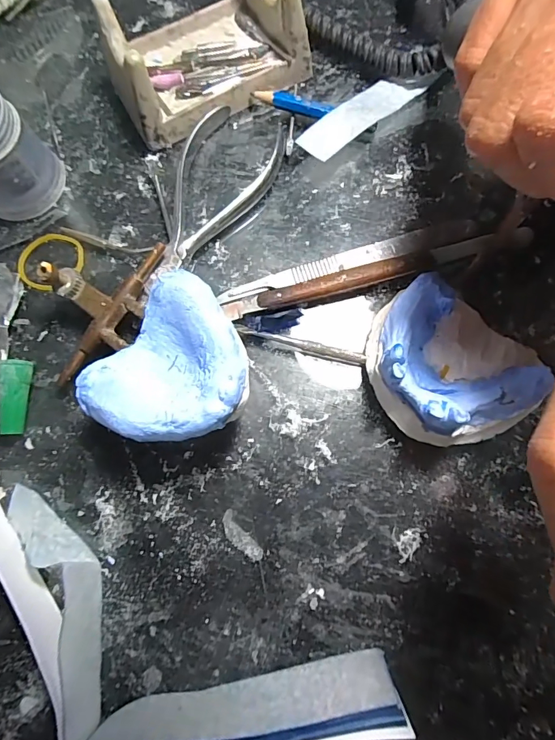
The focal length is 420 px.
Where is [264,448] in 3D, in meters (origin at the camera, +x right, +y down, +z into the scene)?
(-0.006, 0.035, 0.186)

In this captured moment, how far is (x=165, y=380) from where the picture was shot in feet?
0.538

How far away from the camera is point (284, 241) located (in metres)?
0.211

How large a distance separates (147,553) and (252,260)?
0.141 metres

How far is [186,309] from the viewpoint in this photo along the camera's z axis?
0.158 metres

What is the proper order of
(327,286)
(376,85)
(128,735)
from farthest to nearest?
(376,85), (327,286), (128,735)

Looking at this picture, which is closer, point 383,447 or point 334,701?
point 334,701

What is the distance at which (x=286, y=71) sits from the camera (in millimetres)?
223

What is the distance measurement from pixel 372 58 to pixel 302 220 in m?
0.099

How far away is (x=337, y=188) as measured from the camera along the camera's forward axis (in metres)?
0.217

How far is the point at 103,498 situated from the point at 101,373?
58mm

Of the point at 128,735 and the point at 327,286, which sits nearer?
the point at 128,735

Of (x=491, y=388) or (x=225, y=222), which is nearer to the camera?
(x=491, y=388)

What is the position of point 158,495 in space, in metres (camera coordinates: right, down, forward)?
(-0.051, 0.054, 0.181)

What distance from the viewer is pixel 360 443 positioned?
185mm

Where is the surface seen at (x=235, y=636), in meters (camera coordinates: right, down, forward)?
(-0.017, 0.106, 0.167)

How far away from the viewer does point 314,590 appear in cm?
17.1

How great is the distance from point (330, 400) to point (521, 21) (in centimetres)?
13.7

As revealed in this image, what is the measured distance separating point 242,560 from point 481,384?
0.401 ft

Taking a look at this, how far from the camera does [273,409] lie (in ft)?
0.620

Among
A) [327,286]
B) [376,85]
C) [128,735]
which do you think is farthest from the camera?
[376,85]

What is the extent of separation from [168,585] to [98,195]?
194 mm

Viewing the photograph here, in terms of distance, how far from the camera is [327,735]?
141mm
